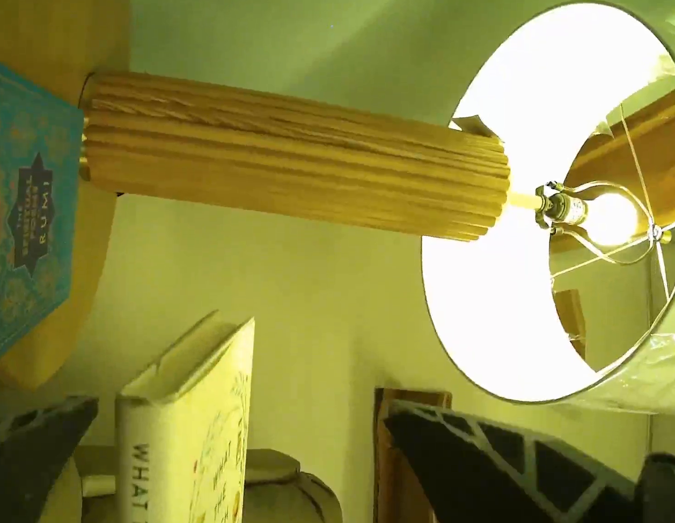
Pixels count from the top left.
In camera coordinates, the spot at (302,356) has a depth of 50.0 inches.
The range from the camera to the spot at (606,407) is 18.3 inches.
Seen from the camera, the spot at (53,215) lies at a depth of 11.1 inches.
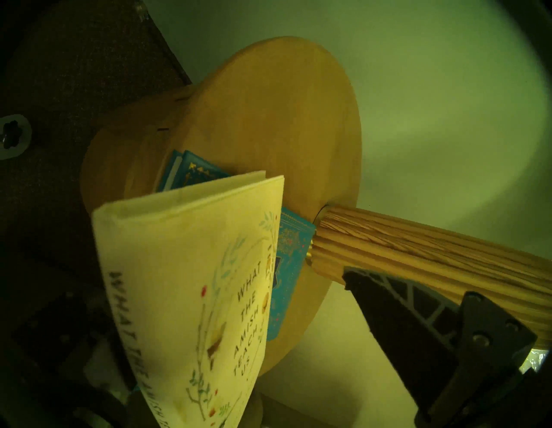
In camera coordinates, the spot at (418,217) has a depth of 27.2 inches.
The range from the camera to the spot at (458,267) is 8.0 inches.
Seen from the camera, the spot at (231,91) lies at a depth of 5.6 inches.
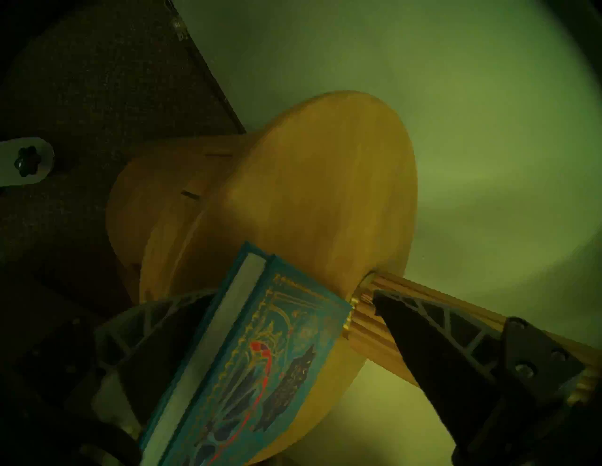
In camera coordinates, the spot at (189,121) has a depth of 25.9 inches.
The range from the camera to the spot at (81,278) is 20.6 inches.
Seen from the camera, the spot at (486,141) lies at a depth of 13.7 inches.
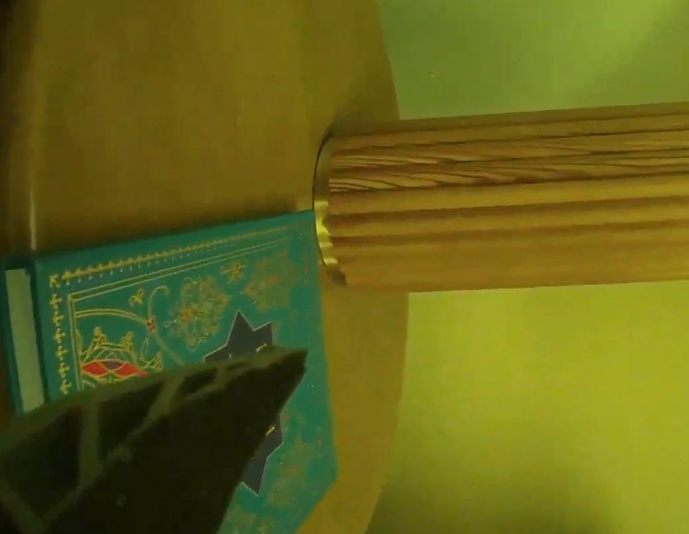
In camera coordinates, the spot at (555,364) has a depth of 46.2 inches.
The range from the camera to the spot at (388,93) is 23.2 inches.
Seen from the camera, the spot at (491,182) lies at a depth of 15.2 inches.
